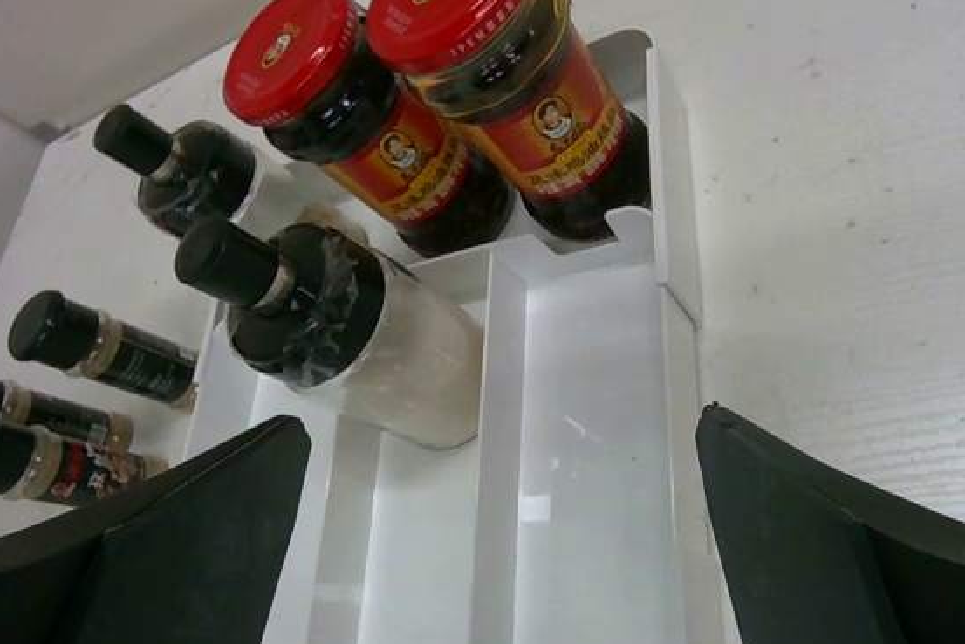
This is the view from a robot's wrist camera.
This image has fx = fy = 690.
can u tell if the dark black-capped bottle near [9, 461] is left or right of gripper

left

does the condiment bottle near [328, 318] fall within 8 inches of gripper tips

yes

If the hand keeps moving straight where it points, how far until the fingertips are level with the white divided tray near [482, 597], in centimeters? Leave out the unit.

1.0

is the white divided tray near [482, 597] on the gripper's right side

no

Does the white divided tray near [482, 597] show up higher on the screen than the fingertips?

no

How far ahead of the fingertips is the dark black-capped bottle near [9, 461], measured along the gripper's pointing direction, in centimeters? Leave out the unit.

9.7

